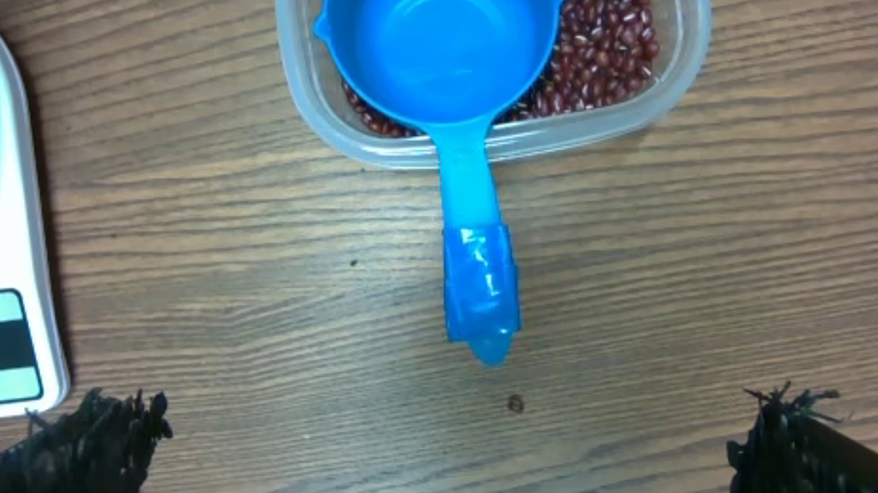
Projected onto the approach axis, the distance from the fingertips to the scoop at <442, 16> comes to 21 cm.
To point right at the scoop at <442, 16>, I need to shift 1 cm to the left and 4 cm up.
